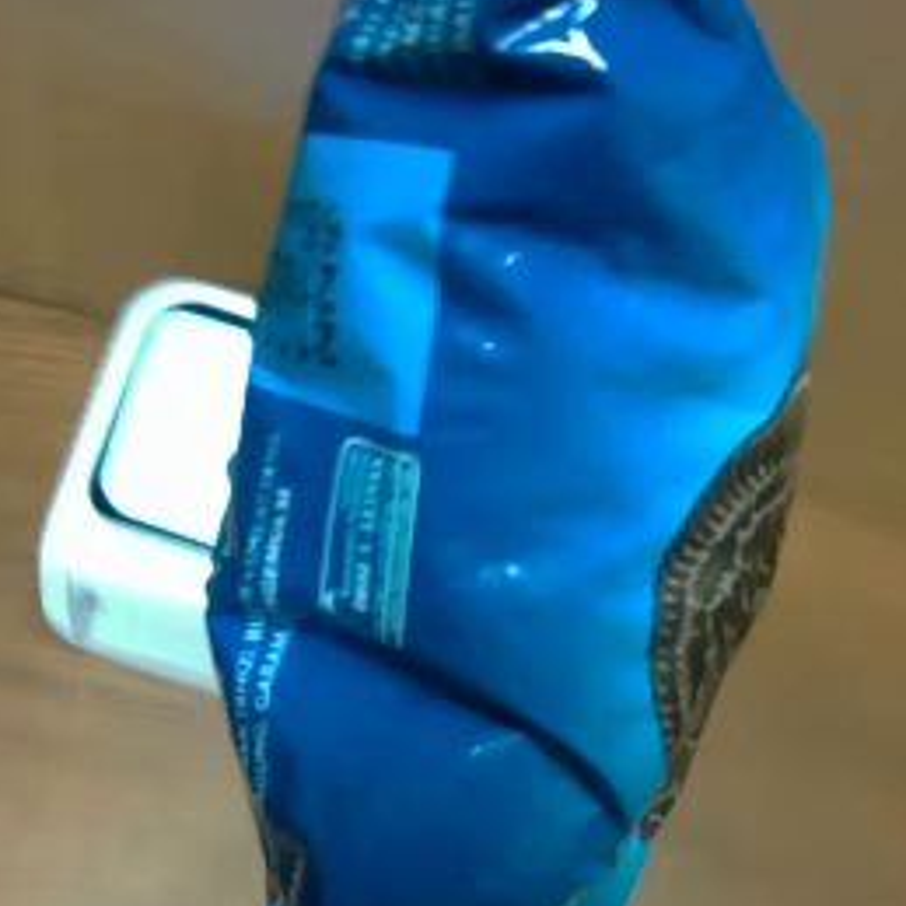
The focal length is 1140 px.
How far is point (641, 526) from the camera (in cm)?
7.8
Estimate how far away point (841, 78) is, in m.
0.353
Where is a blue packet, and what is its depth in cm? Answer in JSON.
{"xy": [501, 533], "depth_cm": 7.6}
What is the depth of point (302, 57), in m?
0.381
